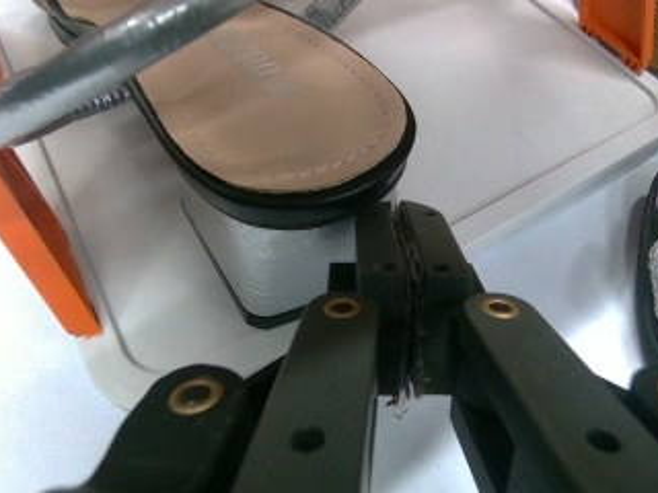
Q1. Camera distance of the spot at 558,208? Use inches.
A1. 6.1 inches

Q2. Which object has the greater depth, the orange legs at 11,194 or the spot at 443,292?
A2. the orange legs at 11,194

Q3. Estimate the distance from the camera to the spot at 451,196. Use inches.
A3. 5.9 inches

